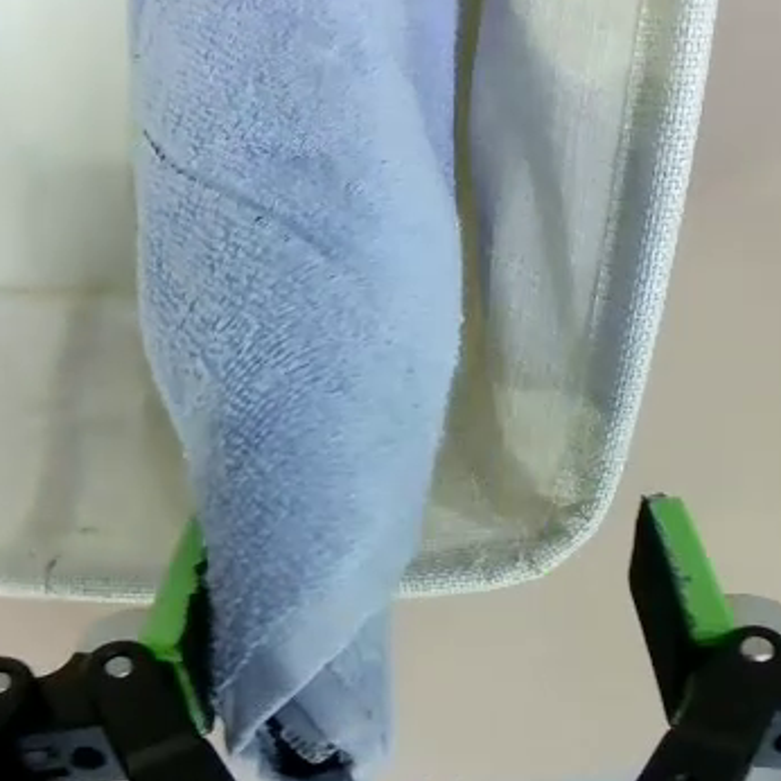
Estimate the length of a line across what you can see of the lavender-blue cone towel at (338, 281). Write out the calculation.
Physical size ≈ 5.6 cm
Opposite edges: (141, 284), (459, 280)
Size in pixels = √((459 − 141)² + (284 − 280)²) = 318 px
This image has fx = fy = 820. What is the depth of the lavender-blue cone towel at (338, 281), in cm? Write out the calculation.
Distance from the camera = focal length × physical size / size in pixels = 820 × 5.6 / 318 = 14.4 cm
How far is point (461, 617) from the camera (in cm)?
40.8
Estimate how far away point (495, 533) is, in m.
0.200
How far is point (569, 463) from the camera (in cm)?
19.2
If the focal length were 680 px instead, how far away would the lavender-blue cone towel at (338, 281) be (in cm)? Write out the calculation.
Distance from the camera = focal length × physical size / size in pixels = 680 × 5.6 / 318 = 12.0 cm
